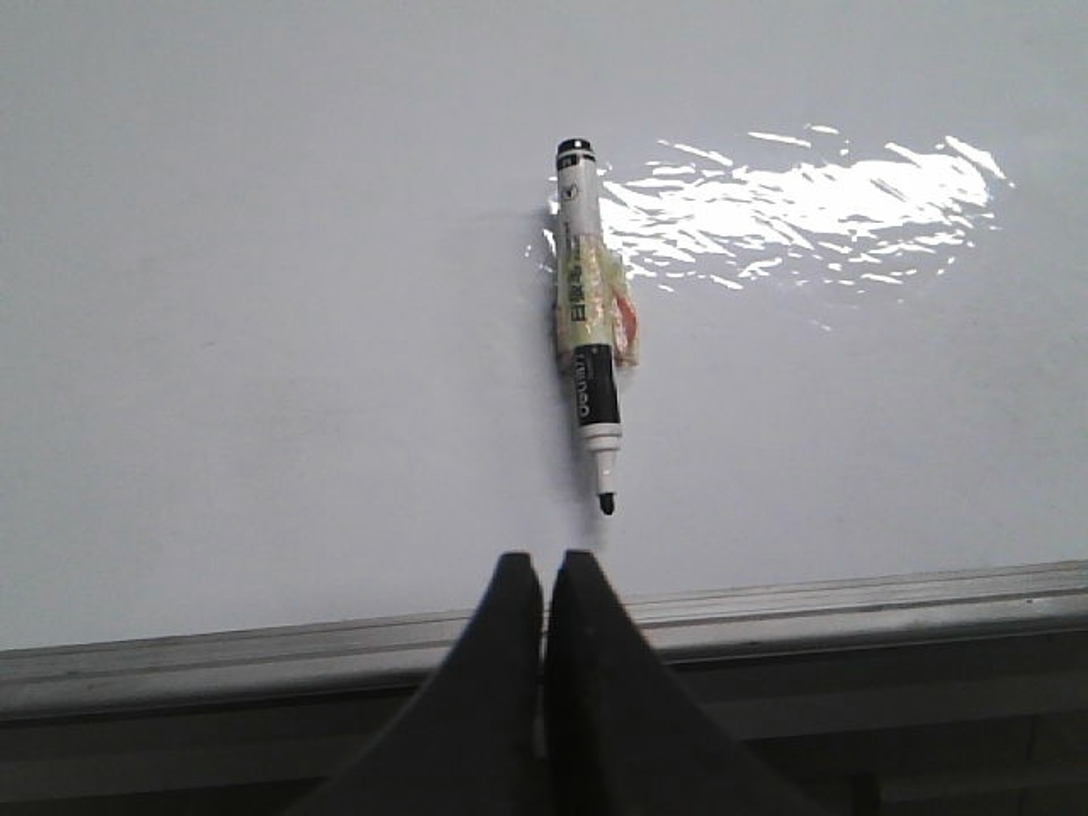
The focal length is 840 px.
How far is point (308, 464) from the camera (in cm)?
29.4
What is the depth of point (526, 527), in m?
0.290
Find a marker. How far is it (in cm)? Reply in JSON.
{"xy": [587, 298], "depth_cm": 28.7}
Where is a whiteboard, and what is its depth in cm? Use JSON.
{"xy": [284, 408], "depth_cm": 30.0}
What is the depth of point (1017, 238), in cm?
32.8
